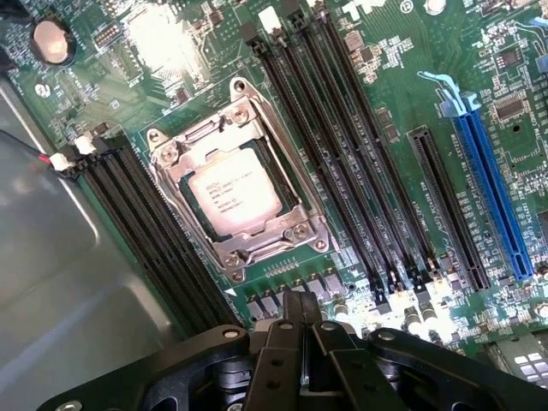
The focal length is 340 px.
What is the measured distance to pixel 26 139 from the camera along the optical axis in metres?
0.19

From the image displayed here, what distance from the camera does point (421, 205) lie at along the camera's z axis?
17.3 centimetres

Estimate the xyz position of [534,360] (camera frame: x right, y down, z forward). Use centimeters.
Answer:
(13.6, 7.9, 17.4)

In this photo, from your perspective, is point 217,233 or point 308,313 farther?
point 217,233

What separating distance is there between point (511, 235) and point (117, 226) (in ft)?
0.71

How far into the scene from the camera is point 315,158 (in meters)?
0.17

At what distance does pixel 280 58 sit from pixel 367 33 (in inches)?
1.61

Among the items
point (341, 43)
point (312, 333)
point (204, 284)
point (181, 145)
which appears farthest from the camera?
point (204, 284)

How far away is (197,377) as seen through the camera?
0.305 ft

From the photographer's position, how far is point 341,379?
0.256 ft

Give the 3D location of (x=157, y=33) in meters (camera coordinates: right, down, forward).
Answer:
(-0.058, -0.089, 0.168)

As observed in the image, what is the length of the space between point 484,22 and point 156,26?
15.1cm

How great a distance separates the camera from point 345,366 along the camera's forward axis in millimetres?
83

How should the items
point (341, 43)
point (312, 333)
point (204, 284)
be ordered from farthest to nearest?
point (204, 284), point (341, 43), point (312, 333)

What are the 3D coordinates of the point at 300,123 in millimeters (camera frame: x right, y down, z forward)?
(14, -42, 167)

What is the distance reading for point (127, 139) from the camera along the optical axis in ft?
0.62

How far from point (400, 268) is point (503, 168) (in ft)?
0.23

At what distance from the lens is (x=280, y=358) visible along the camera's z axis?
0.288 ft

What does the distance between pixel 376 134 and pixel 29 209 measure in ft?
0.60

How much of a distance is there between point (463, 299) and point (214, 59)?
185 millimetres

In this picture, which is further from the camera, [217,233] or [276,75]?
[217,233]

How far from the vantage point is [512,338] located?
18.9cm

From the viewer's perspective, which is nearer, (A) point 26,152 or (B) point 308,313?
(B) point 308,313
